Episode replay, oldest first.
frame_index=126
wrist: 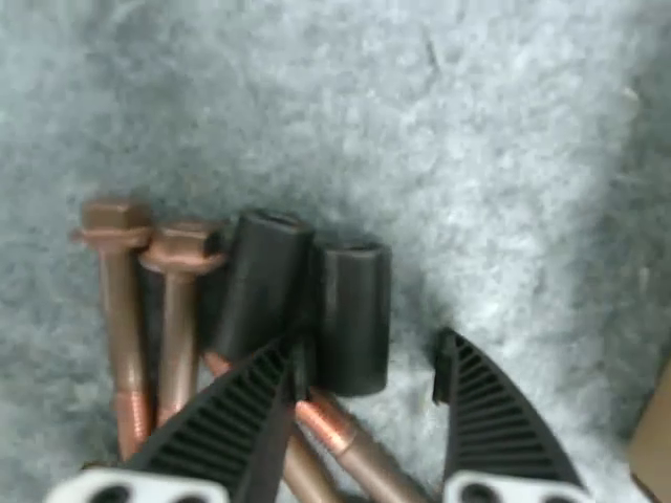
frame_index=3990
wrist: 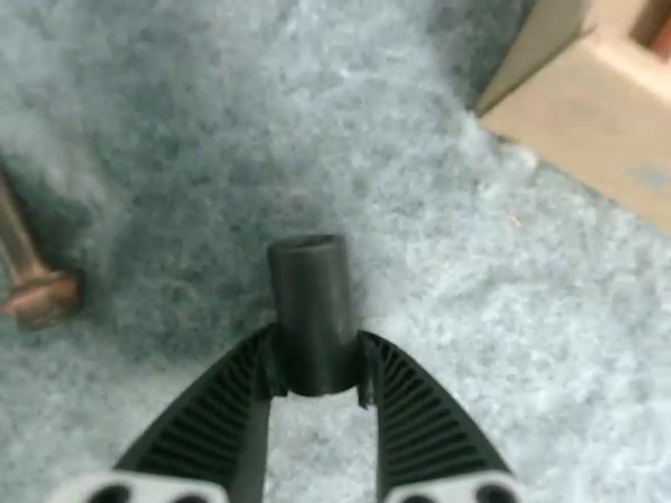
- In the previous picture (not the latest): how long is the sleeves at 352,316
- Approx. 0.038 m.
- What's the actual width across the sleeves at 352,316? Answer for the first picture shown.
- Approx. 0.017 m.
